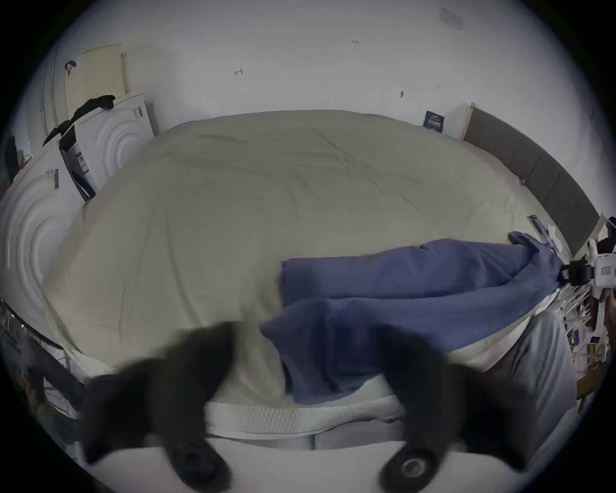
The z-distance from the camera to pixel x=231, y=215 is 229 millimeters.
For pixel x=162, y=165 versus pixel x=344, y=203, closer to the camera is pixel x=344, y=203.
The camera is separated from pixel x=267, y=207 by 239 millimeters.
